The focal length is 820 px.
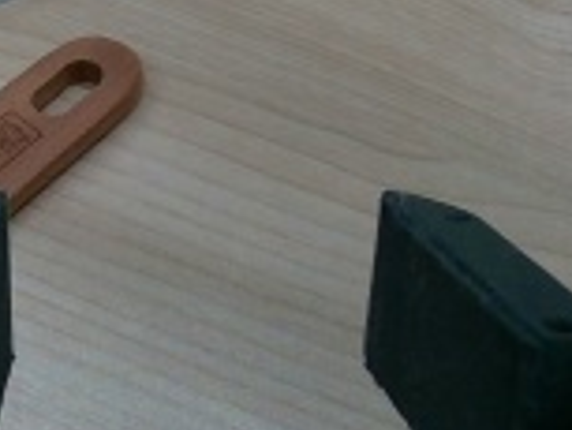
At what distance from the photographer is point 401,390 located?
9.9 cm

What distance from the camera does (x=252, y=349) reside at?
16.6cm

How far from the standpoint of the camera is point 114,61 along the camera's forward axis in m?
0.190

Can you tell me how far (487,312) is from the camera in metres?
0.081

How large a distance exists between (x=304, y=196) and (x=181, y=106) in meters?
0.037

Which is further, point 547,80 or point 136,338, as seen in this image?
point 547,80

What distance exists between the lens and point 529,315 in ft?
0.256

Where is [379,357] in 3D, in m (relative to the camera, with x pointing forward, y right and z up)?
(0.106, 0.011, -0.018)

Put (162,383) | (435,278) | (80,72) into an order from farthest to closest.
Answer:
(80,72), (162,383), (435,278)

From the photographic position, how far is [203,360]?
163 mm

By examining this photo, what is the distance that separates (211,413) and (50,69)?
8.8cm

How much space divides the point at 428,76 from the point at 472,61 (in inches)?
0.55

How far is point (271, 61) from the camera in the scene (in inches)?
8.25

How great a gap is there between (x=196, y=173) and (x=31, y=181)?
38 mm

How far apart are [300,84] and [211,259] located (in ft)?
0.185

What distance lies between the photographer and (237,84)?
8.01 inches

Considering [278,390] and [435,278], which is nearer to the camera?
[435,278]

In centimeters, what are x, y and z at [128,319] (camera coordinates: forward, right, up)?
(16.4, -3.2, -2.2)

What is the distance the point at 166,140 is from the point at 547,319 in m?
0.126

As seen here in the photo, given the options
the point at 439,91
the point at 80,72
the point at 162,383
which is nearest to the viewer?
the point at 162,383

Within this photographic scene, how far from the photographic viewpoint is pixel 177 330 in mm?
165

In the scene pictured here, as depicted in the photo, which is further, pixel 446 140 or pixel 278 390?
pixel 446 140

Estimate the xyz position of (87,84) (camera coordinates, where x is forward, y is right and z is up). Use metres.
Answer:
(0.191, -0.048, 0.032)
